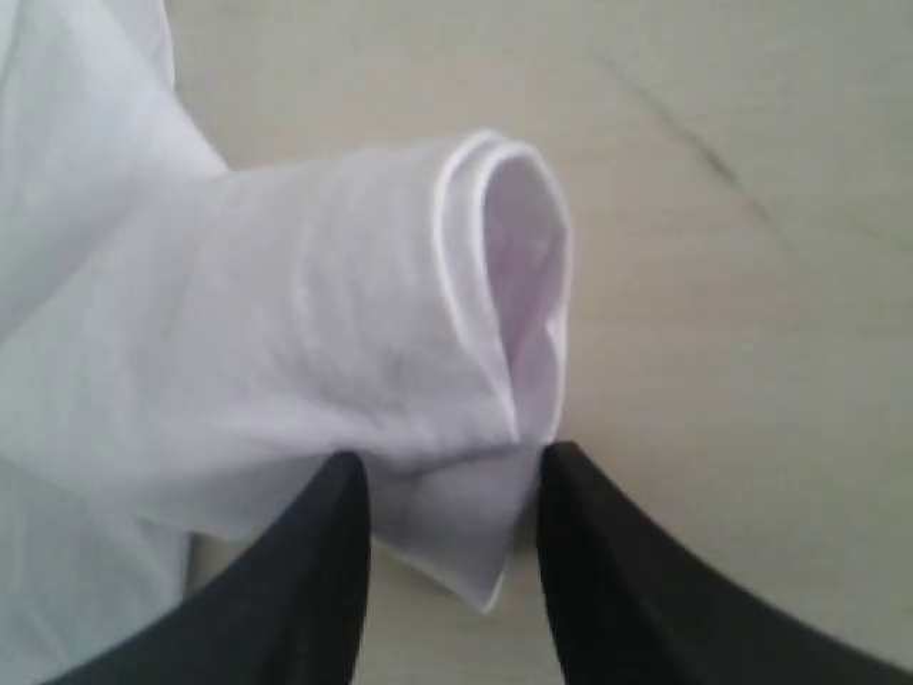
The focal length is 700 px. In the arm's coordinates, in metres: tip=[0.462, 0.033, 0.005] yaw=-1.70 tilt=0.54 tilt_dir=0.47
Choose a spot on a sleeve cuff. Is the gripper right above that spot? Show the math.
Sleeve cuff: at (485, 357)
Going straight down, the gripper lands at: (463, 506)
Error right in the image ≈ 0.008 m
Error up in the image ≈ 0.025 m
Image right, in the arm's axes = (cos(yaw), sin(yaw)) = (cos(-1.70), sin(-1.70)) = (-0.129, -0.992)
Image up, in the arm's axes = (-sin(yaw), cos(yaw)) = (0.992, -0.129)
Move = error right × image right + error up × image up = 0.008 × (-0.129, -0.992) + 0.025 × (0.992, -0.129) = (0.024, -0.011) m
Target = tip + move = (0.462, 0.033) + (0.024, -0.011) = (0.486, 0.022) m
Length of the move = √(0.024² + (-0.011)²) = 0.026 m
Lined up (within 0.02 m)? 0.026 ≥ 0.02, so no
